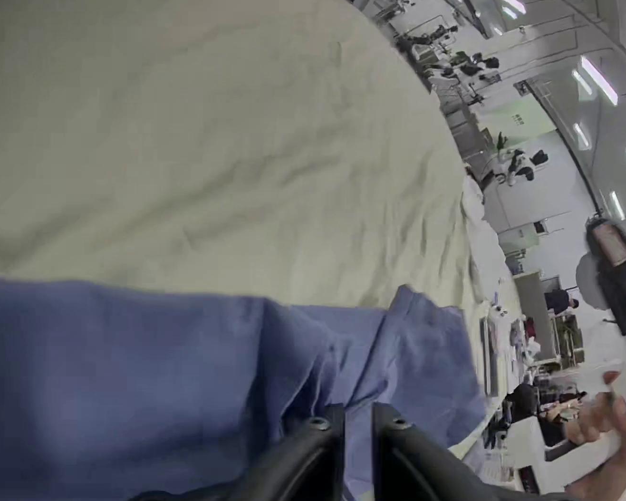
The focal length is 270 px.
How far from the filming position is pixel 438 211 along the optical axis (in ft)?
1.379

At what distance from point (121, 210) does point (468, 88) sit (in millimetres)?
4903

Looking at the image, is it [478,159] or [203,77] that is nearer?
[203,77]

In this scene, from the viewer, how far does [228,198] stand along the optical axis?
153 millimetres

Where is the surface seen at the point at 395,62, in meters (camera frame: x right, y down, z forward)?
(0.205, -0.535, 0.626)

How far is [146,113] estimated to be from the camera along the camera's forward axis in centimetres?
12.5

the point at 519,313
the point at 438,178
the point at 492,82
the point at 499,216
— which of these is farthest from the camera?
the point at 492,82

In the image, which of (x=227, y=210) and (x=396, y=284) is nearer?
(x=227, y=210)

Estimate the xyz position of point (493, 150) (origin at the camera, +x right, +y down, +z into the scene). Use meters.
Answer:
(2.775, -1.699, 3.503)

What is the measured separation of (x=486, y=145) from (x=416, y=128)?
4.754 metres

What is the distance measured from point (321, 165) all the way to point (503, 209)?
198.30 inches

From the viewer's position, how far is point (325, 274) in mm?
194

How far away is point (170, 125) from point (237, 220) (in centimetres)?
7.0

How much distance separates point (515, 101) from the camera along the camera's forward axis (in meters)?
3.830

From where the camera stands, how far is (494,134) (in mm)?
3981

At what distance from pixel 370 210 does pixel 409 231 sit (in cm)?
8.5

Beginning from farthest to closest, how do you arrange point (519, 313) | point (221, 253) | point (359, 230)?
point (519, 313)
point (359, 230)
point (221, 253)

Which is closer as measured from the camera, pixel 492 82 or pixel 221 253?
pixel 221 253

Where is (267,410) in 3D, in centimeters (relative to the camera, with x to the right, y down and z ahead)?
(-2.1, 6.7, 10.1)

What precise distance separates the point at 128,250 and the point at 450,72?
15.852 ft

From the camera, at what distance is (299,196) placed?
0.197m

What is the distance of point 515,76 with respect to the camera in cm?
443.0

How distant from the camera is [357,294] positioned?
0.697 ft
